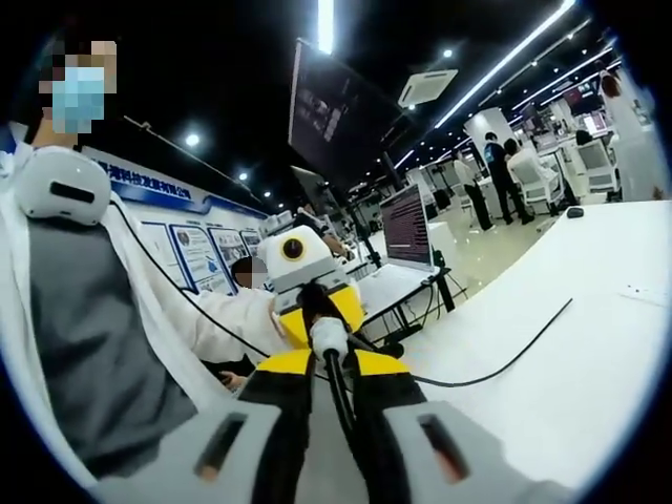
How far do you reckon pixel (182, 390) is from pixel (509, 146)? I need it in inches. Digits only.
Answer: 127.9
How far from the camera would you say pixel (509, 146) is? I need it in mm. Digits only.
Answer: 1872
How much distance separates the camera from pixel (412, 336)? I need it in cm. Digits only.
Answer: 57.7
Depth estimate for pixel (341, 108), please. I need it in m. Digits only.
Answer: 0.498
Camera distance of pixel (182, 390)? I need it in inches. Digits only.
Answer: 6.8
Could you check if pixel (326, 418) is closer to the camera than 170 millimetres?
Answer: No
